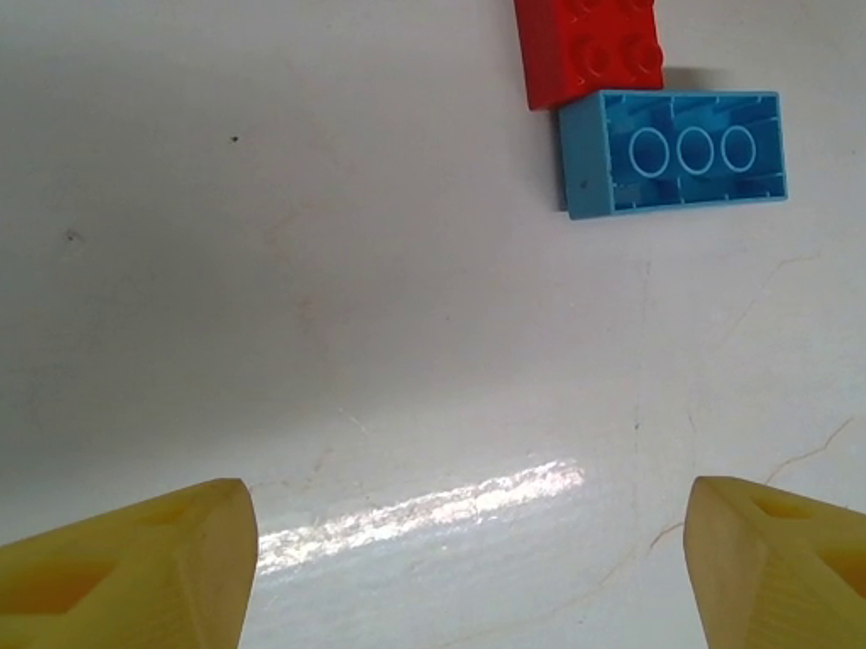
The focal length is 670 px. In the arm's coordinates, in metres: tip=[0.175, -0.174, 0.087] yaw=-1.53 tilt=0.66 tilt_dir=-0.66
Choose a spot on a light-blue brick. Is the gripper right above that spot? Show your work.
Light-blue brick: pixel (675, 149)
Spot straight below the gripper: (332, 424)
Offset right in the picture ≈ 0.086 m
Offset up in the picture ≈ 0.068 m
Picture right, in the arm's axes = (cos(yaw), sin(yaw)) = (cos(-1.53), sin(-1.53)) = (0.041, -0.999)
Picture up, in the arm's axes = (-sin(yaw), cos(yaw)) = (0.999, 0.041)
Move = offset right · picture right + offset up · picture up = 0.086 · (0.041, -0.999) + 0.068 · (0.999, 0.041) = (0.071, -0.083) m
Goal = tip + move = (0.175, -0.174) + (0.071, -0.083) = (0.246, -0.257) m
Distance to move = √(0.071² + (-0.083)²) = 0.109 m
Lined up (within 0.02 m)? 0.109 ≥ 0.02, so no
